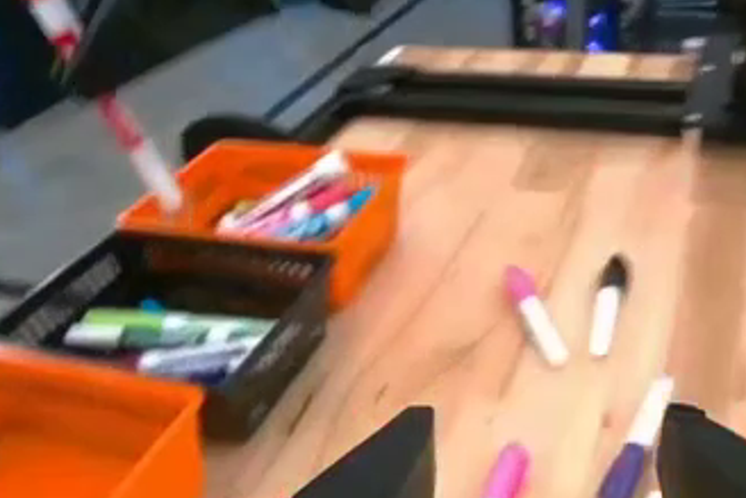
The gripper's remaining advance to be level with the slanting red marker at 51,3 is 185 millimeters.
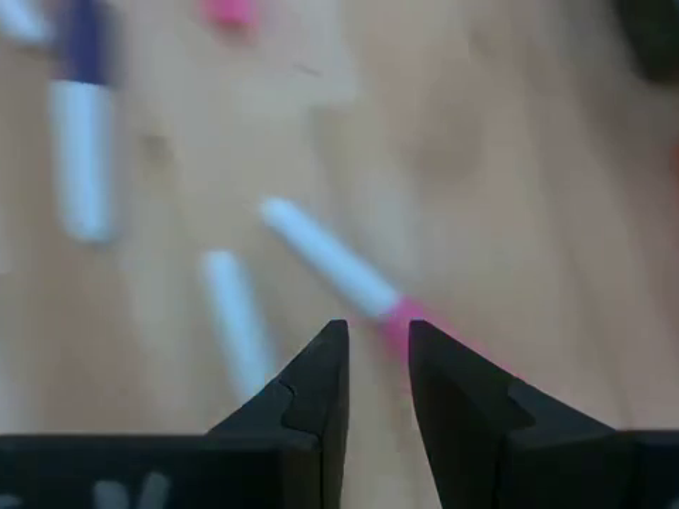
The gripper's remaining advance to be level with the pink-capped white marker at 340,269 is 39 millimeters.
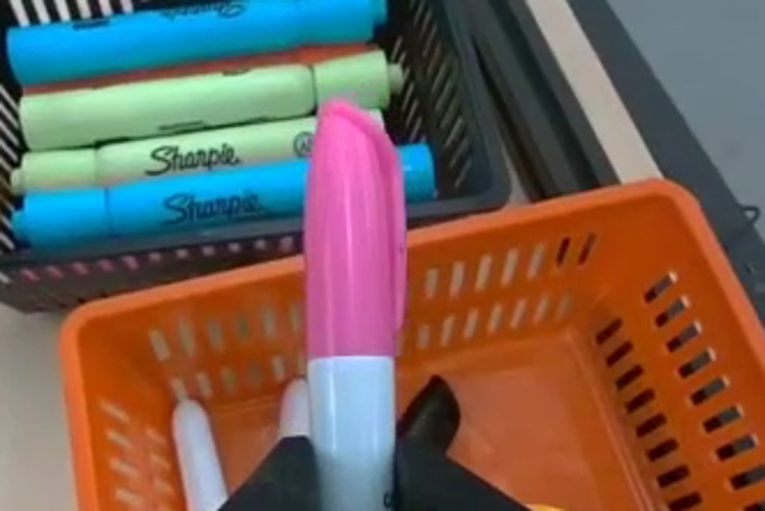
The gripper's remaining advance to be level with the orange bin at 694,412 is 70 millimeters.
